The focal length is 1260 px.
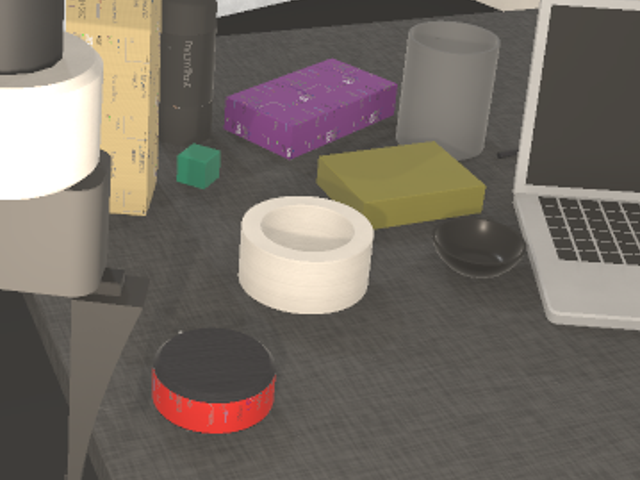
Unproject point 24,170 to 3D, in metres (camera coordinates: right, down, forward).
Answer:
(-0.102, -0.024, 0.427)

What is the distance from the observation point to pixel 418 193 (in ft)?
3.683

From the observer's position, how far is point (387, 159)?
1.176 metres

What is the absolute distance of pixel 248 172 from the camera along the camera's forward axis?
1.195 meters

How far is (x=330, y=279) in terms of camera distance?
982 mm

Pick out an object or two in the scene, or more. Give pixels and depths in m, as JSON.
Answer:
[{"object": "bowl", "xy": [478, 247], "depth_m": 1.096}, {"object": "bottle", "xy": [188, 34], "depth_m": 1.176}, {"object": "box", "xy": [309, 107], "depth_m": 1.246}]

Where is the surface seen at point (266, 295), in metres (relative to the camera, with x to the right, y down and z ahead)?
(-0.042, 0.044, 0.995)

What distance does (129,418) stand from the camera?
0.863 m

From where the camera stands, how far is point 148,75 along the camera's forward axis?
103.8 centimetres

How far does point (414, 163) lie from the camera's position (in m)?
1.174

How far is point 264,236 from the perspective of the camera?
99.7 centimetres
